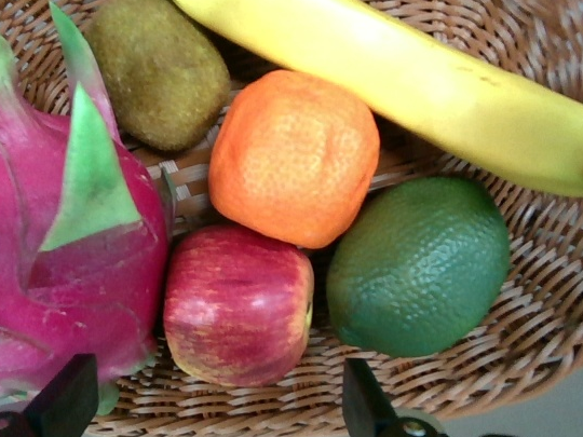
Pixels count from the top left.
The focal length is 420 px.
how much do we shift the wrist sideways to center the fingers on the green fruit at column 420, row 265 Should be 76 millimeters right.
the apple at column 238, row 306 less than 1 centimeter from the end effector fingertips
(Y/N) N
